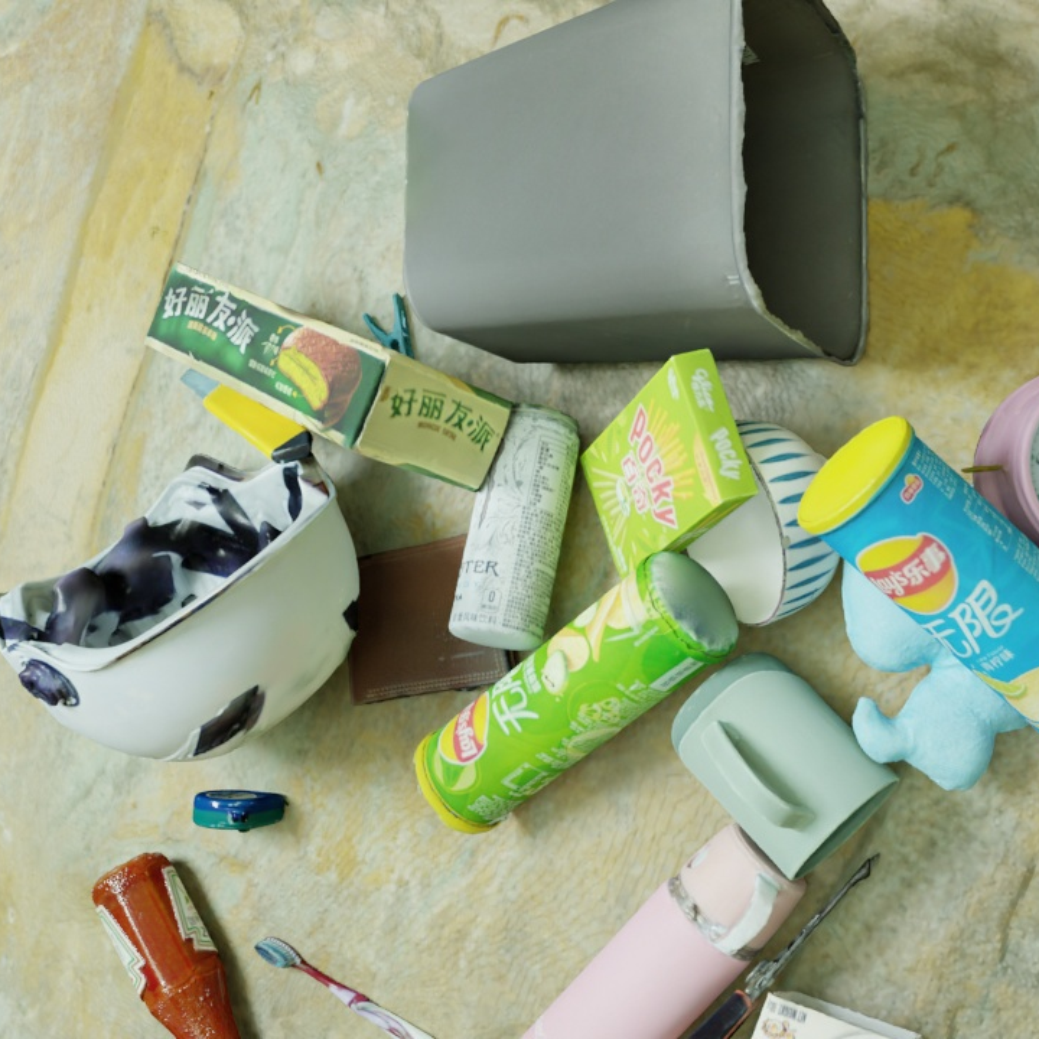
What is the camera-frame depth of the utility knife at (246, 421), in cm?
90.7
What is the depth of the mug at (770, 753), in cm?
72.7
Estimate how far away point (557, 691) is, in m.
0.74
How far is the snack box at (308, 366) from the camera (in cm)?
84.0
